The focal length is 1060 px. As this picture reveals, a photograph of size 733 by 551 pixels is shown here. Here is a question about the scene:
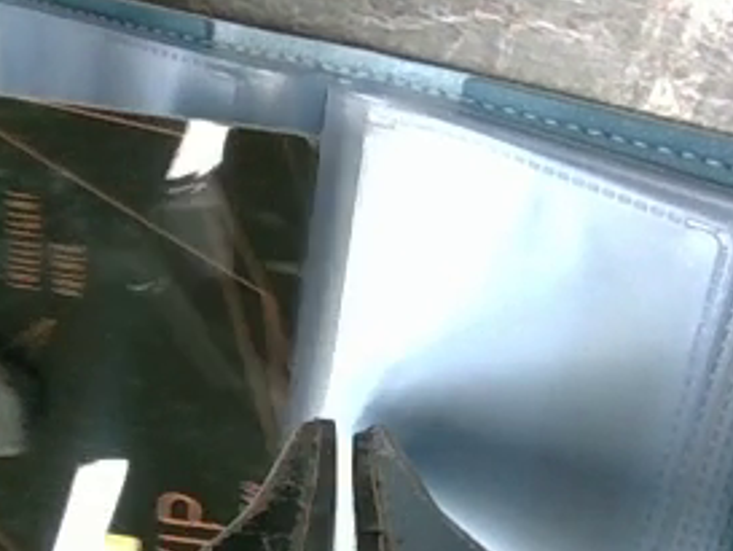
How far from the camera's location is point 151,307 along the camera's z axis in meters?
0.15

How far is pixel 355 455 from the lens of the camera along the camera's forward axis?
5.15 inches

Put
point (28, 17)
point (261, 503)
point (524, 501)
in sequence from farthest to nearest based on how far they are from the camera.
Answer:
1. point (28, 17)
2. point (524, 501)
3. point (261, 503)

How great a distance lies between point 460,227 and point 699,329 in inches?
1.31

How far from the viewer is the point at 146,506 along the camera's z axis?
0.529 ft

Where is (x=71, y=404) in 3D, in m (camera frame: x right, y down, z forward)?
(-0.044, 0.019, 0.154)

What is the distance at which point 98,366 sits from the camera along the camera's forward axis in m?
0.15

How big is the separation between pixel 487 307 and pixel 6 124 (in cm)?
6.6

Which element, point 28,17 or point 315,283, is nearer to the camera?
point 315,283

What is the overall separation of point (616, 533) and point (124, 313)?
7.3 cm

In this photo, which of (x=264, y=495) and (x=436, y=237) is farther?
(x=436, y=237)

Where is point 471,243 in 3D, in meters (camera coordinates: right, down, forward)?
(0.013, -0.004, 0.136)

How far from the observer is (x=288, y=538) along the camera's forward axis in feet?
0.33

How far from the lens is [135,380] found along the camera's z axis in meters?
0.15

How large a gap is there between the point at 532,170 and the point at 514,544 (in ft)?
0.17

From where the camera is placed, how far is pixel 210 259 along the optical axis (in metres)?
0.15

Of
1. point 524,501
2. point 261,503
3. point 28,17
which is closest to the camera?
point 261,503

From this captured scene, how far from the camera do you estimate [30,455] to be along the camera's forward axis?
15.7 centimetres

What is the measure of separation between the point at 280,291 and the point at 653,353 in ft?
0.17

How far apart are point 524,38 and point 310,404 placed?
0.06 m

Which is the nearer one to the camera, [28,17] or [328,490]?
[328,490]

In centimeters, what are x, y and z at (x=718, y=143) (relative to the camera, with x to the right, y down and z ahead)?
(4.0, -1.5, 12.1)

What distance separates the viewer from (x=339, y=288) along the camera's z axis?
149 millimetres
